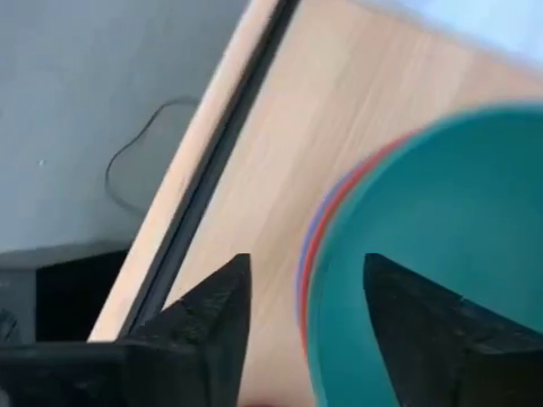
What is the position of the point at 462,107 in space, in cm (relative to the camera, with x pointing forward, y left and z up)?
(23.8, -12.5, 6.3)

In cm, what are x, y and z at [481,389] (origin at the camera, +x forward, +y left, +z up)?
(5.5, -3.2, -2.9)

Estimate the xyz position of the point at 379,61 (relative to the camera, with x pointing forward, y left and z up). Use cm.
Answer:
(24.2, -7.1, 9.4)

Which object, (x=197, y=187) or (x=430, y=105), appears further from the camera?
(x=197, y=187)

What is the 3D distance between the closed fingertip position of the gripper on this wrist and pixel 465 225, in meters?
0.098

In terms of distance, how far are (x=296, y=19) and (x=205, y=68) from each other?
38.52 inches

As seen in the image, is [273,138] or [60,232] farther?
[60,232]

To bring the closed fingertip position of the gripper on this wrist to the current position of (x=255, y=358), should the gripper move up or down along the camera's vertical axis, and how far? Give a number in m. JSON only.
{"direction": "down", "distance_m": 0.083}

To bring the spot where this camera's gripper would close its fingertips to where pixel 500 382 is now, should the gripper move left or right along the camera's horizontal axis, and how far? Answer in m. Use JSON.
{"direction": "right", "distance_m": 0.022}

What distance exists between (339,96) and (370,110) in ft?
0.072

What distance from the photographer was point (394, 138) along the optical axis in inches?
9.42

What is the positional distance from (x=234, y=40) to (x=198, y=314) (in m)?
0.271

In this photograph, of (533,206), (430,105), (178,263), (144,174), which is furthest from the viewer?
(144,174)

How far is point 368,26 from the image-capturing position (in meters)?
0.243

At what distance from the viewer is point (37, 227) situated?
1.163 m

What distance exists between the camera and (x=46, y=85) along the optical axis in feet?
3.859

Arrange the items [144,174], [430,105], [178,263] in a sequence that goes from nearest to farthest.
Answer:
1. [430,105]
2. [178,263]
3. [144,174]

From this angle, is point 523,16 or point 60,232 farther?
point 60,232

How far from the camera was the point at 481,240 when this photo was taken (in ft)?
0.555

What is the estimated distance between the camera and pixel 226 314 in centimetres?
7.2

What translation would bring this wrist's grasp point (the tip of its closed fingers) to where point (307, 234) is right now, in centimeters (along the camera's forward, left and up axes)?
(12.9, -1.2, 0.0)

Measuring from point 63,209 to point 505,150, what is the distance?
126.2cm

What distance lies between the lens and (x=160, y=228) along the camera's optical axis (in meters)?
0.289

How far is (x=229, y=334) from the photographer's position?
75mm

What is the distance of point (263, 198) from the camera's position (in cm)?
24.1

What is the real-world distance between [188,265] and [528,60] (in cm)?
30.5

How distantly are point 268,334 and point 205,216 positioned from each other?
0.088m
